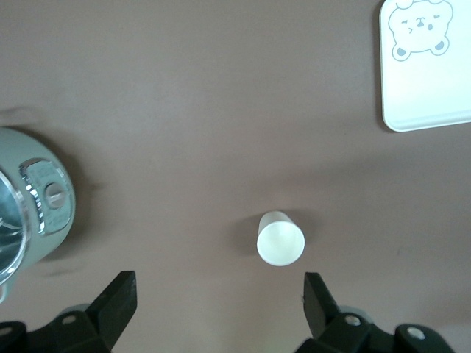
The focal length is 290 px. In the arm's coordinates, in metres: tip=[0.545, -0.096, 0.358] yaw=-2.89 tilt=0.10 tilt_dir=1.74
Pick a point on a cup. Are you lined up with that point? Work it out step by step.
Cup: pixel (280, 242)
Where the gripper would land: (233, 176)
Gap right in the picture ≈ 0.075 m
Gap up in the picture ≈ -0.096 m
Picture right, in the arm's axes = (cos(yaw), sin(yaw)) = (cos(-2.89), sin(-2.89)) = (-0.969, -0.249)
Picture up, in the arm's axes = (-sin(yaw), cos(yaw)) = (0.249, -0.969)
Move = gap right × picture right + gap up × picture up = 0.075 × (-0.969, -0.249) + (-0.096) × (0.249, -0.969) = (-0.097, 0.074) m
New position = tip + move = (0.545, -0.096) + (-0.097, 0.074) = (0.448, -0.022) m
Distance to move = √((-0.097)² + 0.074²) = 0.122 m
Lined up (within 0.02 m)? 0.122 ≥ 0.02, so no
